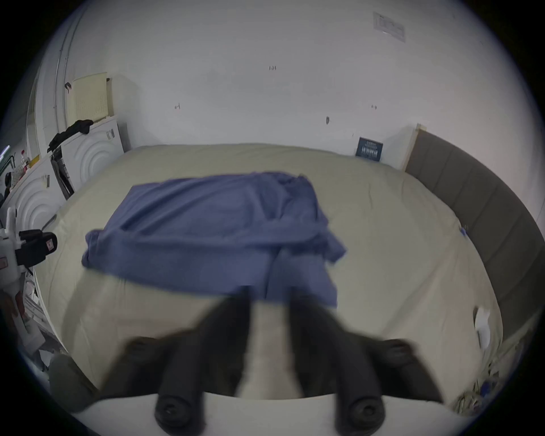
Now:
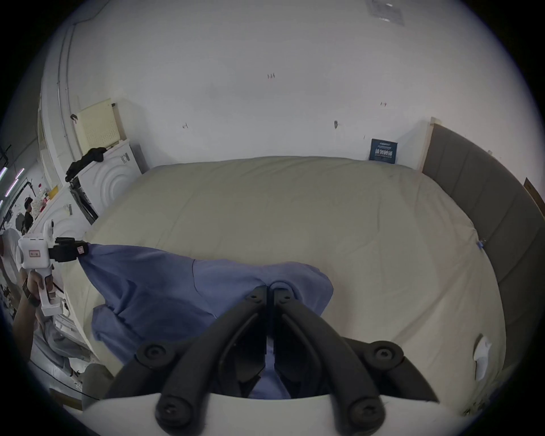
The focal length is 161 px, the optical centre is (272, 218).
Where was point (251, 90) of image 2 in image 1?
[250, 78]
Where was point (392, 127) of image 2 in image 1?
[380, 128]
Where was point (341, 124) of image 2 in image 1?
[332, 120]
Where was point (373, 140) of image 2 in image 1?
[360, 139]
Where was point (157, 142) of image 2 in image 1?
[145, 121]
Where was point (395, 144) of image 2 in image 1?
[381, 144]
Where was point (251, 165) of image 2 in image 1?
[242, 149]
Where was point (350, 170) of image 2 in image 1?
[339, 161]
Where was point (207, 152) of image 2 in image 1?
[196, 135]
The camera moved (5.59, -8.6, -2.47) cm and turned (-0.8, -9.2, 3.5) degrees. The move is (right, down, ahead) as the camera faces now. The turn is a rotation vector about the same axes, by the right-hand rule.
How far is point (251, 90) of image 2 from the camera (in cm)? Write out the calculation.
In image 1: (250, 78)
Lens distortion: too large to triangulate
Estimated depth ≈ 71.1 cm
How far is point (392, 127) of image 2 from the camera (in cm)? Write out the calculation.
In image 1: (380, 128)
Lens distortion: too large to triangulate
Estimated depth ≈ 66.0 cm
